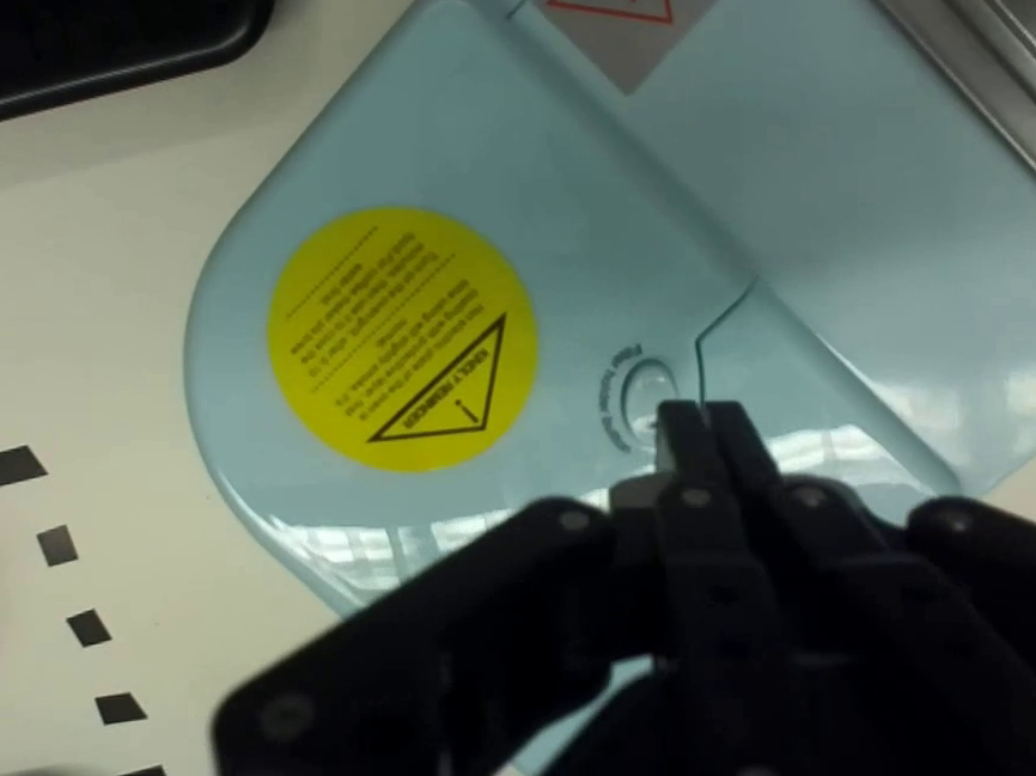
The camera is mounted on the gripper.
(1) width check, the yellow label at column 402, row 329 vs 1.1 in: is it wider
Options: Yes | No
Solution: Yes
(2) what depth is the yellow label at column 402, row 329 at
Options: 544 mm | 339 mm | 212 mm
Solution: 212 mm
